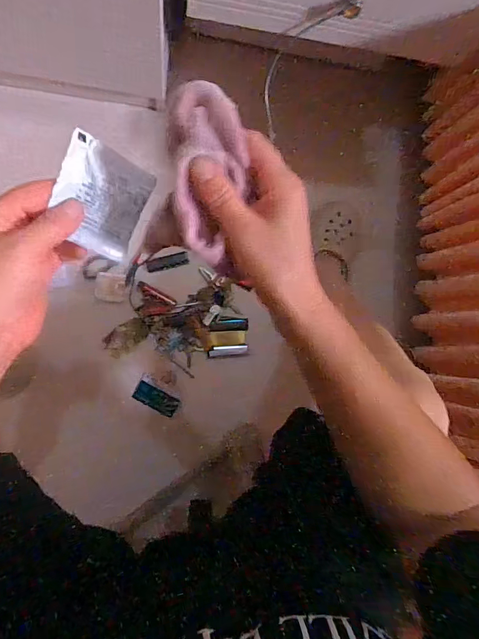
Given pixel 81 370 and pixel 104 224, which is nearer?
pixel 104 224

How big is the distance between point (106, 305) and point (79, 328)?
0.209ft

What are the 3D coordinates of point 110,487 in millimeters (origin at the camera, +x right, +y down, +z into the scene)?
(-234, 305, 735)

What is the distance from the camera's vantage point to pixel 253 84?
0.640 metres

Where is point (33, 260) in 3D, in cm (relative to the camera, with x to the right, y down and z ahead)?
(-13.1, -3.7, 25.9)

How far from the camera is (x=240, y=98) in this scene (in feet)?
2.160

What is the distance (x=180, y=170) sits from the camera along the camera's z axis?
0.264 metres

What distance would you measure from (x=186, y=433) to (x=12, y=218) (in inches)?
23.09

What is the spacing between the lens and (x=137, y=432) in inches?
30.01

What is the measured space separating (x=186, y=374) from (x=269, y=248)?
22.28 inches

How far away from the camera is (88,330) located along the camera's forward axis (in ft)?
2.457

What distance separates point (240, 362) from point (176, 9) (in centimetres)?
58.9

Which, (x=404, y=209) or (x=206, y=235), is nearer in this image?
(x=206, y=235)

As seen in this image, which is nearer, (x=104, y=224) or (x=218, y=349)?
(x=104, y=224)

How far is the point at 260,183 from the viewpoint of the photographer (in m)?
0.274

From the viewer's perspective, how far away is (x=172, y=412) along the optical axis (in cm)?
77.8

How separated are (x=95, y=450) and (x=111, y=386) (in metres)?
0.119

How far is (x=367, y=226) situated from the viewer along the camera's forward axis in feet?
2.686

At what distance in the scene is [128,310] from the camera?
30.16 inches

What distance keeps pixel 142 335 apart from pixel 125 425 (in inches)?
6.75

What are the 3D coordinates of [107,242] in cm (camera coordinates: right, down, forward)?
(-10.1, -5.9, 30.9)
